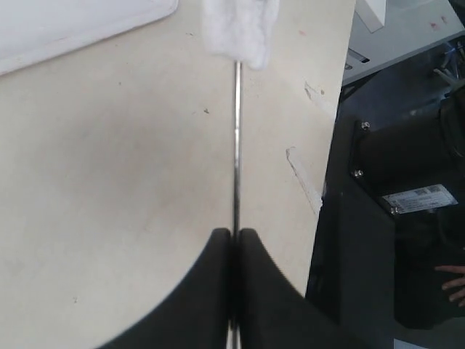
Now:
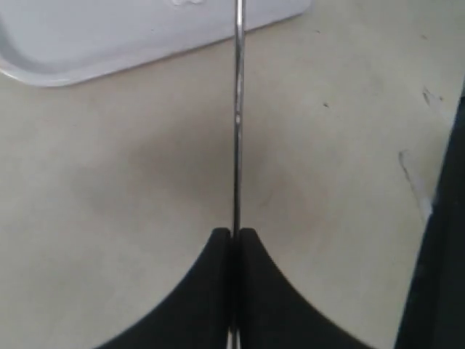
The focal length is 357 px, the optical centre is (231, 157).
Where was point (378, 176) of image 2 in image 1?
[267, 177]
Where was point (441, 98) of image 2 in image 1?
[322, 92]
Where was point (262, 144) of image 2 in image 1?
[134, 163]
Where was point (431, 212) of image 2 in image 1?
[321, 205]
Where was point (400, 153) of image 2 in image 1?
[287, 150]
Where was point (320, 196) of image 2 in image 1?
[207, 209]
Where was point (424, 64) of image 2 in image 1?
[304, 60]
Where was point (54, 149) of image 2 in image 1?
out of view
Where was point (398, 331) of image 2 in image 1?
hidden
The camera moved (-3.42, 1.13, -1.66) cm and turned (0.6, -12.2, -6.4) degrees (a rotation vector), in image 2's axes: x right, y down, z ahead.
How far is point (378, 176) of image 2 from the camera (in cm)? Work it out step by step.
Match in image 1: (267, 177)
Lens distortion: small
Without the rotation = (267, 177) rotated by (-0.6, 12.2, 6.4) degrees = (344, 190)
Shift in x = 344 - 378 = -34 px
Pixels from centre = 344 - 231 = 113 px
Depth = (focal length × move right - pixels from centre × move ahead) / shift = (357 × (-3.42) - 113 × (-1.66)) / (-34) = (-1220.94 - (-187.58)) / (-34) = -1033.36 / (-34) = 30.4 cm
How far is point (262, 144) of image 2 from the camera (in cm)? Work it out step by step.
Match in image 1: (134, 163)
Lens distortion: small
Without the rotation = (134, 163) rotated by (-0.6, 12.2, 6.4) degrees = (212, 160)
Shift in x = 212 - 262 = -50 px
Pixels from centre = 212 - 231 = -19 px
Depth = (focal length × move right - pixels from centre × move ahead) / shift = (357 × (-3.42) - (-19) × (-1.66)) / (-50) = (-1220.94 - 31.54) / (-50) = -1252.48 / (-50) = 25.0 cm
